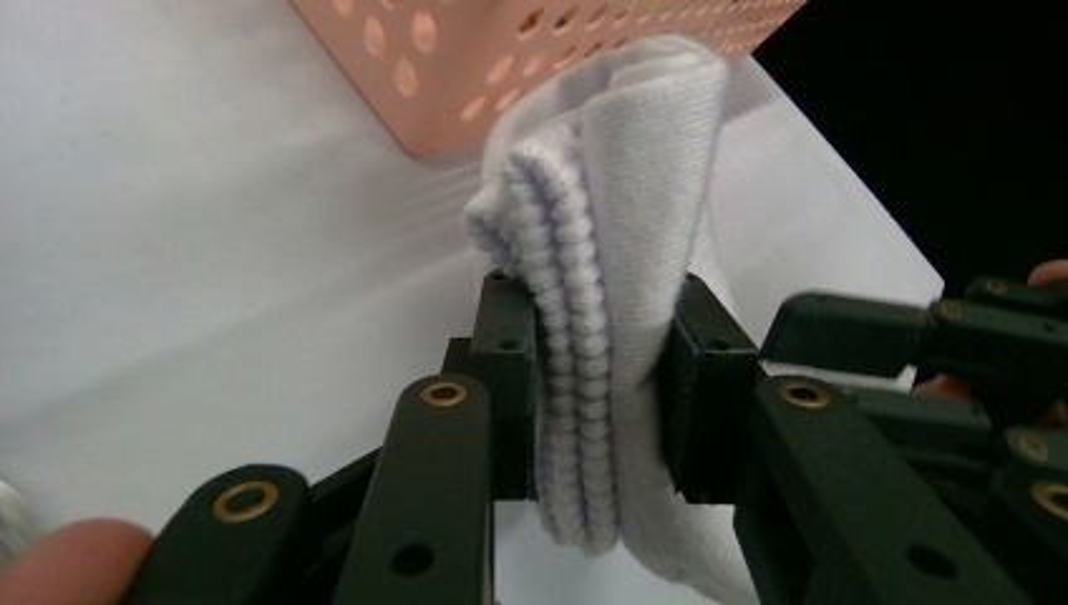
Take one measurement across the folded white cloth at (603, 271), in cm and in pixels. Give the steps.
True size: about 8.9 cm
Edge pixels: (593, 60), (618, 541)
Size in pixels = sqrt((618 - 593)^2 + (541 - 60)^2) = 482 px
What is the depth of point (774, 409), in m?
0.07
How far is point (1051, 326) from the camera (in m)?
0.15
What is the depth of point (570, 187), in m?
0.09
